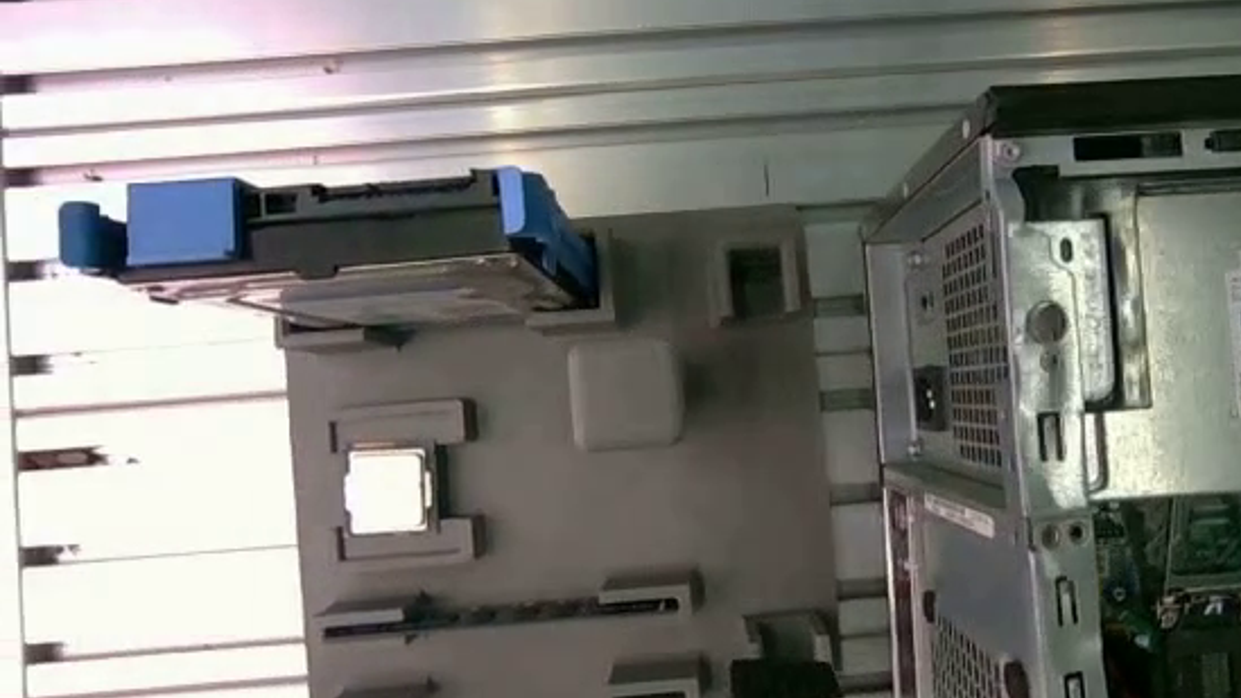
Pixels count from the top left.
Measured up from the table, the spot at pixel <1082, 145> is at 17 centimetres.
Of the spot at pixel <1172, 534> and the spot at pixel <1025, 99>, the spot at pixel <1025, 99> is higher.
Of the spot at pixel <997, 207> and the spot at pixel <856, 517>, the spot at pixel <997, 207> is higher.
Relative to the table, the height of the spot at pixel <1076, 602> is 17 centimetres.
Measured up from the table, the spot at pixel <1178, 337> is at 16 centimetres.
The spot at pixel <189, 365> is 0 centimetres above the table.
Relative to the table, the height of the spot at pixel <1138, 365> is 16 centimetres.
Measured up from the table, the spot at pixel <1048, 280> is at 17 centimetres.
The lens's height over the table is 38 centimetres.
